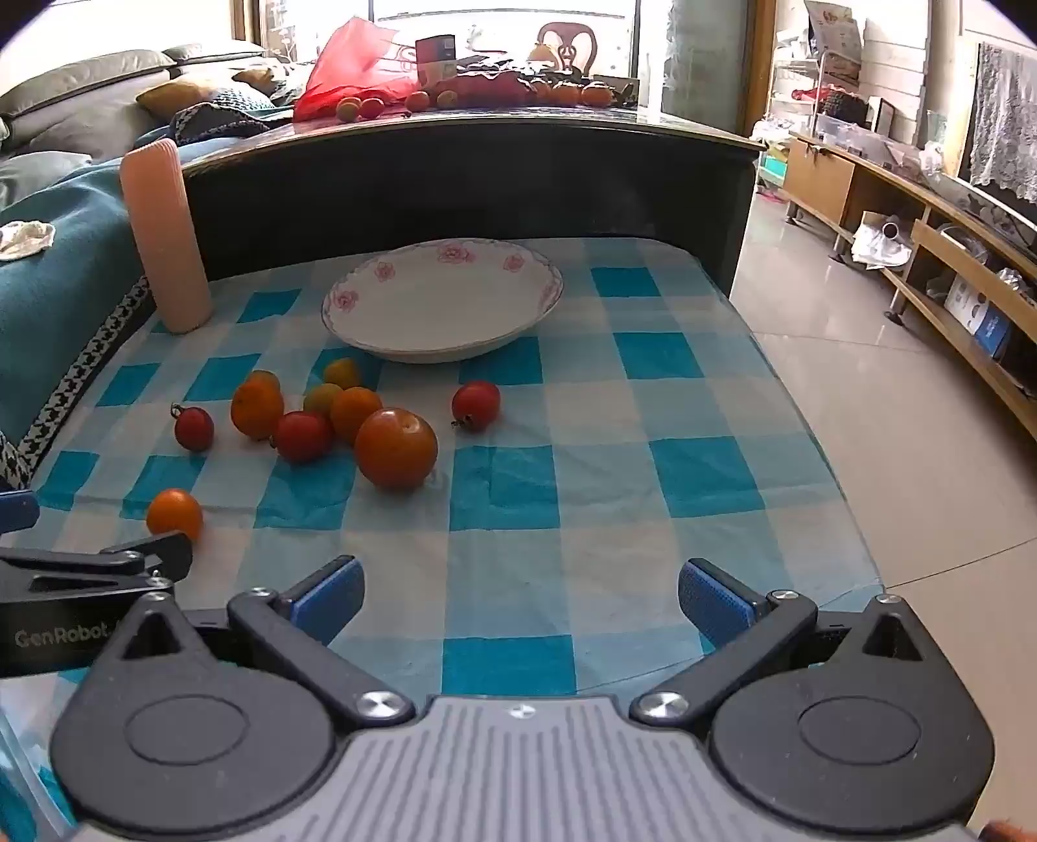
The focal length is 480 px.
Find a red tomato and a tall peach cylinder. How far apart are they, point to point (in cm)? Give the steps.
Red tomato: pixel (477, 401), depth ≈ 27.4 cm
Tall peach cylinder: pixel (149, 173), depth ≈ 26.2 cm
Offset across the image ≈ 35.1 cm
Depth offset = 27.4 - 26.2 = 1.2 cm
Total distance = √(offset across the image² + depth offset²) = √(35.1² + 1.2²) = 35.1 cm
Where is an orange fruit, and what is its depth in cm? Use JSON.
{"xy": [174, 510], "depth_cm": 20.7}
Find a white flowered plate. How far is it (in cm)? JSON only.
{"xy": [444, 299], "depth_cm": 38.2}
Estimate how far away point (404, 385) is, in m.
0.32
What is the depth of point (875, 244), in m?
1.02
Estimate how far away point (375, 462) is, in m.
0.23
